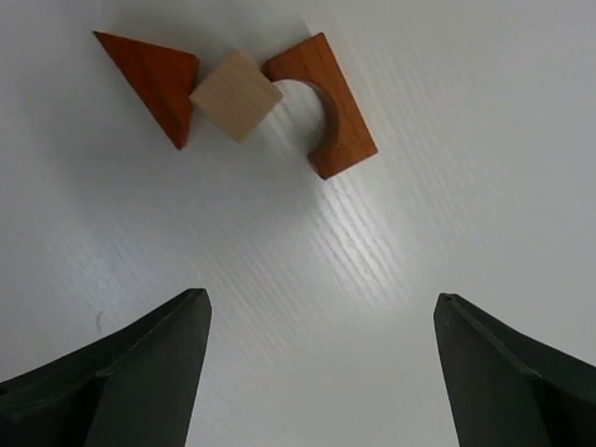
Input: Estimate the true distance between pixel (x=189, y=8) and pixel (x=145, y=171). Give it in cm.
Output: about 8.0 cm
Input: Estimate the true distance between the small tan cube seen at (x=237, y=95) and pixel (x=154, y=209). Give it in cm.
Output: about 7.6 cm
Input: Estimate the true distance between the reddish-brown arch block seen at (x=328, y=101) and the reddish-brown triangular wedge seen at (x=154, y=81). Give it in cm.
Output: about 7.7 cm
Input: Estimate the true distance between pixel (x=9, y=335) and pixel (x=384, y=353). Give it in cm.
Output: about 20.2 cm
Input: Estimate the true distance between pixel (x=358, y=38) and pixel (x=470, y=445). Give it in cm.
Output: about 19.5 cm
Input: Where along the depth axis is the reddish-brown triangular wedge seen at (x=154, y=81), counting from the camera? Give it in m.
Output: about 0.213 m
